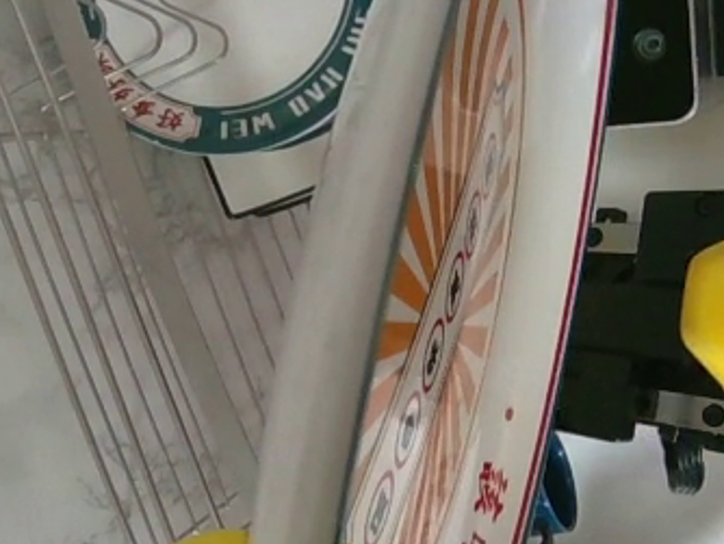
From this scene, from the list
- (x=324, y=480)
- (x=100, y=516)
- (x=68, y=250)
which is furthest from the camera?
(x=68, y=250)

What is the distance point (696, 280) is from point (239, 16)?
34.1 centimetres

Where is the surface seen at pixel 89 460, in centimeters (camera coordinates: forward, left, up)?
(36.9, 12.3, -8.5)

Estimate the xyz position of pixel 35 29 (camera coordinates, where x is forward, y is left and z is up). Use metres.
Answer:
(0.432, 0.170, 0.127)

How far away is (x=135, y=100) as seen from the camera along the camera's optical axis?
17.08 inches

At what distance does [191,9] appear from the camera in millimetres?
440

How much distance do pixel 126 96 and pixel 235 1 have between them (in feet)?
0.244

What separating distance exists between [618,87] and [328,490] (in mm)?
206

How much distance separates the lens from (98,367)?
1.296 ft

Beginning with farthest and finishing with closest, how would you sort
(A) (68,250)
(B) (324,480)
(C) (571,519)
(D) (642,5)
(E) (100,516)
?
(C) (571,519) > (A) (68,250) > (E) (100,516) > (D) (642,5) > (B) (324,480)

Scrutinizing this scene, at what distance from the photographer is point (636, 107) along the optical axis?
0.788ft

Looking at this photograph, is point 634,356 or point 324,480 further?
point 634,356

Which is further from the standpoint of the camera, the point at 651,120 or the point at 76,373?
the point at 76,373

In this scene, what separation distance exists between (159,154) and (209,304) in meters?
0.093

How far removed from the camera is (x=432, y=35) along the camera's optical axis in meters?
0.065

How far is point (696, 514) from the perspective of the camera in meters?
0.762

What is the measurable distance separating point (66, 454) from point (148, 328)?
0.310 ft

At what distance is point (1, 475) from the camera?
0.325 m

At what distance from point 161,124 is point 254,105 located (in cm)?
4.9

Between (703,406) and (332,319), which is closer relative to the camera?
(332,319)

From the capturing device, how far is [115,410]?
0.396 metres

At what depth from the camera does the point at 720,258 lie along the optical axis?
0.490 feet

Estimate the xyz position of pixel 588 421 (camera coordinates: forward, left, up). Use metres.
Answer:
(0.242, -0.062, -0.042)
